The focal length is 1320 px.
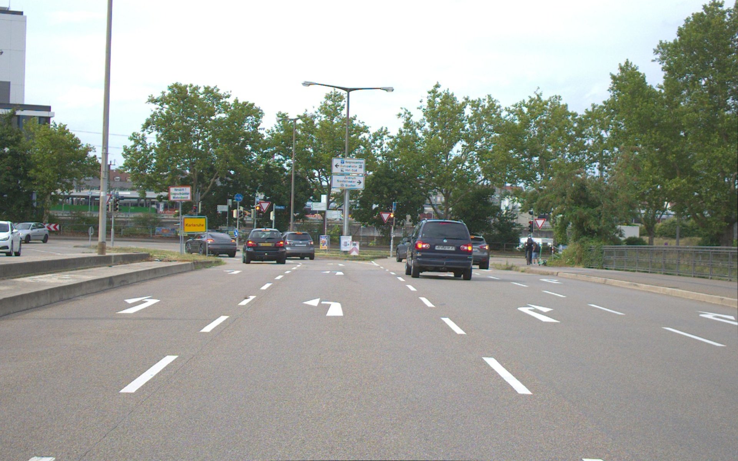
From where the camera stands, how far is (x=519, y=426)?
31.4 feet

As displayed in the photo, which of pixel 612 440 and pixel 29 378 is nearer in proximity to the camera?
pixel 612 440

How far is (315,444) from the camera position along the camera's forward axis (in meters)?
8.69

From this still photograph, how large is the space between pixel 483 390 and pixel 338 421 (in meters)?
2.25

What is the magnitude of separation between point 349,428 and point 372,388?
2.24 meters

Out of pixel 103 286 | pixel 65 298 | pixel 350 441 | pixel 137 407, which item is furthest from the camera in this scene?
pixel 103 286

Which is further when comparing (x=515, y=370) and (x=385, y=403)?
(x=515, y=370)

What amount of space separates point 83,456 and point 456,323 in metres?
11.2

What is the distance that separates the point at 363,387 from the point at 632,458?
11.1ft

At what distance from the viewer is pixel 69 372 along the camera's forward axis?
12279 millimetres

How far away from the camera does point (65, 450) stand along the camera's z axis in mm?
8300

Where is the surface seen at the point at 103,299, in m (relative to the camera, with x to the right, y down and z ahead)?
(-4.55, 1.26, 22.77)

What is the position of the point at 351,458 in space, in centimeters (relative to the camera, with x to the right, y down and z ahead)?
(-9, 144, 820)

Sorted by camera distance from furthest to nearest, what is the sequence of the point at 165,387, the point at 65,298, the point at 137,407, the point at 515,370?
the point at 65,298
the point at 515,370
the point at 165,387
the point at 137,407

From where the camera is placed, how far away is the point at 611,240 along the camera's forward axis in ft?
194

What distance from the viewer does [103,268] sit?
29245 mm

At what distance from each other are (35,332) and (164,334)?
1588mm

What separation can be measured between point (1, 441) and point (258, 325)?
9.31 m

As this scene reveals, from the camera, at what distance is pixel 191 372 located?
12.3m

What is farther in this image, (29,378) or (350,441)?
(29,378)

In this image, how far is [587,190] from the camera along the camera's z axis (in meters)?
67.0

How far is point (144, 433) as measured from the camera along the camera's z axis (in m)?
8.97

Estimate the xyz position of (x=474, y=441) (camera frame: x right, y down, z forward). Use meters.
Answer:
(0.74, 1.47, 9.01)
